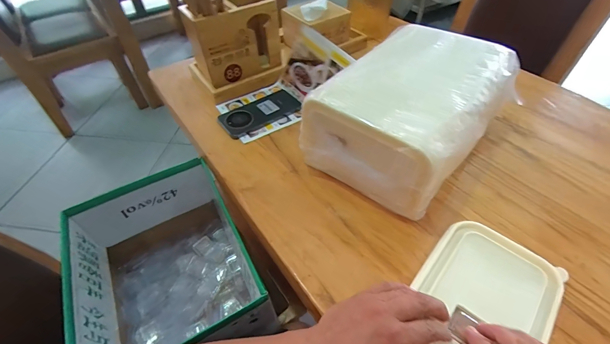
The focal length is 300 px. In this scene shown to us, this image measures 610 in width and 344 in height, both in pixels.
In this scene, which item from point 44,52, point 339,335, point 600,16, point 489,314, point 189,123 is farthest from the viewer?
point 44,52

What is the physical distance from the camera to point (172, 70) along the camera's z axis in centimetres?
70.1

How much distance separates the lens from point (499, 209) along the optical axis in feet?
1.437

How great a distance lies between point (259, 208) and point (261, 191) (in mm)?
32

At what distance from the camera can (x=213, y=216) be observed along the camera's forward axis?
0.683 m

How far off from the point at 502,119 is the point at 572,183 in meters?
0.169

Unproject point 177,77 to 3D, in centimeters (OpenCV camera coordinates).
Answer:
(-29.1, -21.6, 67.8)

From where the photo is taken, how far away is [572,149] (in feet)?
1.693

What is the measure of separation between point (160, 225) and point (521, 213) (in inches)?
25.78

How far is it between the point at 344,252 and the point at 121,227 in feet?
1.469

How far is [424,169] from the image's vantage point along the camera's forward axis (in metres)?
0.344

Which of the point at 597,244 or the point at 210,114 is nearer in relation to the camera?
the point at 597,244

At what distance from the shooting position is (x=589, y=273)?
14.46 inches

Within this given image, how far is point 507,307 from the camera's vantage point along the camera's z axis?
1.097 ft

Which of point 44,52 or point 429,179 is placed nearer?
point 429,179

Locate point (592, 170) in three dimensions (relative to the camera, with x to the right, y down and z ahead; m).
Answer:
(0.457, -0.003, 0.472)

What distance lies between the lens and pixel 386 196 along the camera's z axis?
0.407m

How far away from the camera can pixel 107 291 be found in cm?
51.4

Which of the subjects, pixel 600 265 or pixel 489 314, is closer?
pixel 489 314

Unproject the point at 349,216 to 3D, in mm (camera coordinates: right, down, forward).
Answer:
(64, 65, 430)

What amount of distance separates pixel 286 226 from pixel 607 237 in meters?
0.435

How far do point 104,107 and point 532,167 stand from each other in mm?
2036

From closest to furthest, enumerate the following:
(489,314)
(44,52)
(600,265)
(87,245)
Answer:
(489,314) → (600,265) → (87,245) → (44,52)
